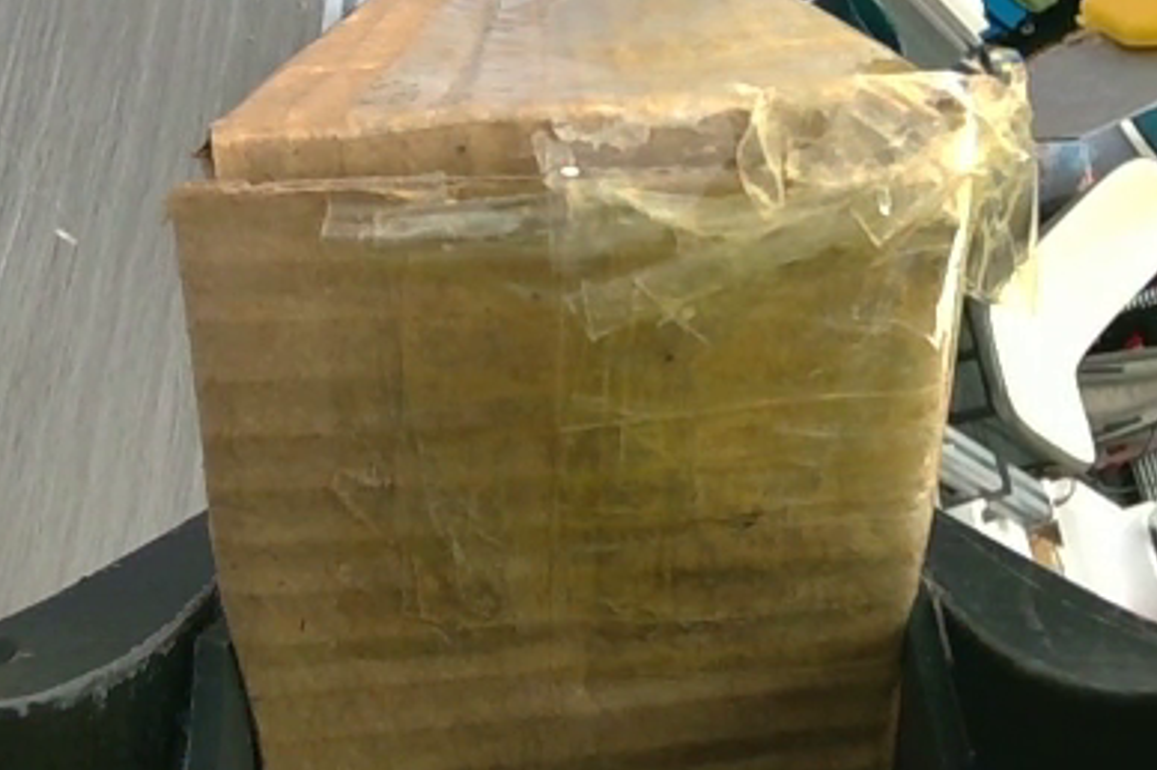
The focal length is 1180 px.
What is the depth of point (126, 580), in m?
0.089
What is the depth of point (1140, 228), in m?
2.399
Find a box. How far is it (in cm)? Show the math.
Location: (579, 255)
Edges: (207, 452), (934, 452)
Apparent size = 934 - 207 = 727 px
Real size ≈ 5.1 cm
Depth = focal length × real size / apparent size = 1180 × 5.1 / 727 = 8.3 cm
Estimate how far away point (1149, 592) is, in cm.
96.4
